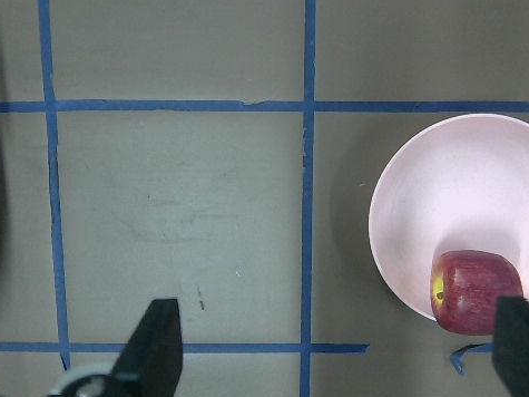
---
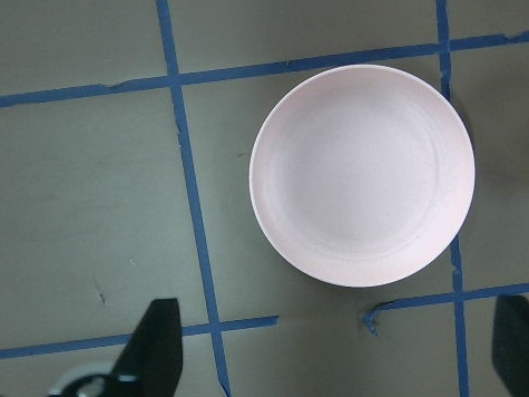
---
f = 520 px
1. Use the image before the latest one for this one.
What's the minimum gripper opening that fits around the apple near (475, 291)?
0.075 m, roughly.
